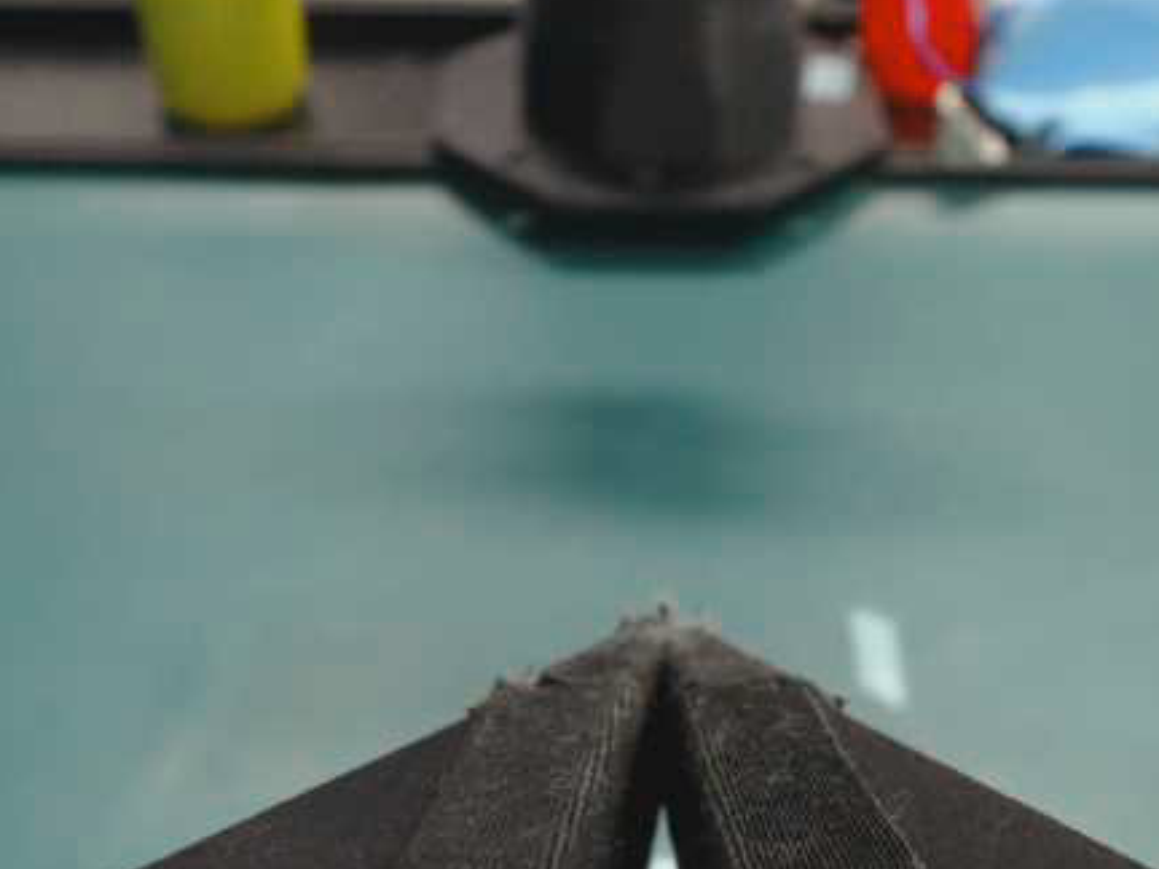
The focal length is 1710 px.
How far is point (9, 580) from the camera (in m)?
0.58
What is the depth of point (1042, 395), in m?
0.69
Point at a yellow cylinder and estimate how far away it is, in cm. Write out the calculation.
Position in the image: (226, 46)
Edge pixels: (146, 56), (307, 56)
Span in the image = 307 - 146 = 161 px
True span ≈ 8.0 cm
Distance = focal length * true span / span in the image = 1710 * 8.0 / 161 = 85.0 cm
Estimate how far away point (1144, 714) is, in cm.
55.1
